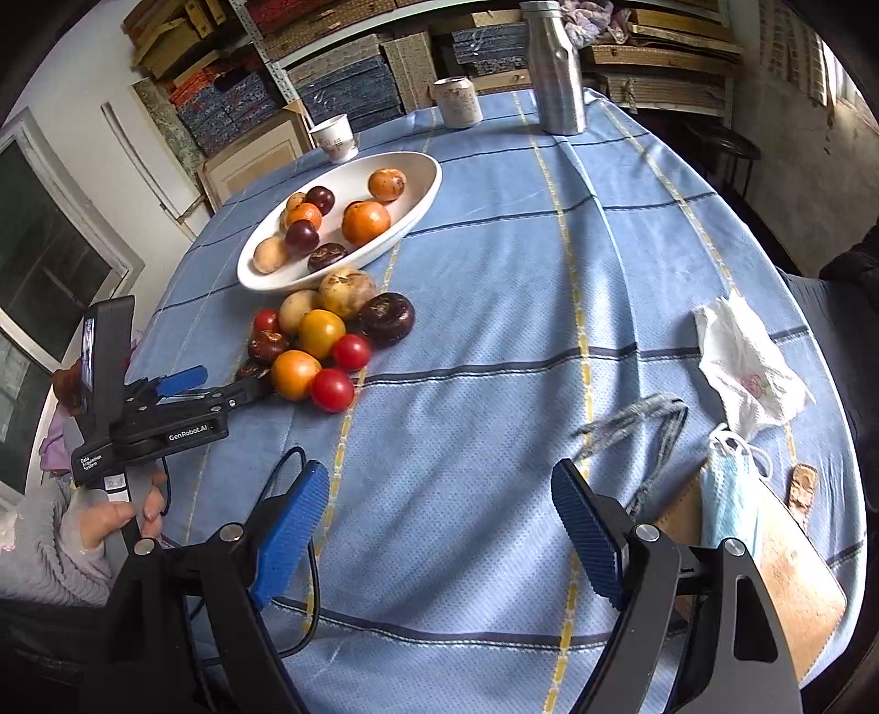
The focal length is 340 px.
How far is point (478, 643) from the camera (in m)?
0.130
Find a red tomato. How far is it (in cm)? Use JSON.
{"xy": [330, 385], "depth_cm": 21.4}
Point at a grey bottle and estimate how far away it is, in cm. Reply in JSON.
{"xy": [563, 112], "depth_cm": 33.5}
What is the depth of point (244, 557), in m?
0.065
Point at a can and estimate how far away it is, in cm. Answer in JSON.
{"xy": [456, 98], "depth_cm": 39.3}
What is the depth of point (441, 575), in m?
0.156
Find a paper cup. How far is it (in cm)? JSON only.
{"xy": [330, 135], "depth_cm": 45.4}
